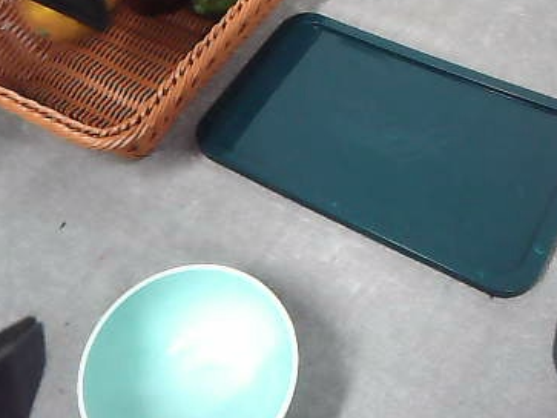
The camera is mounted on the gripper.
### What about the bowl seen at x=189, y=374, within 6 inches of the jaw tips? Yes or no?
no

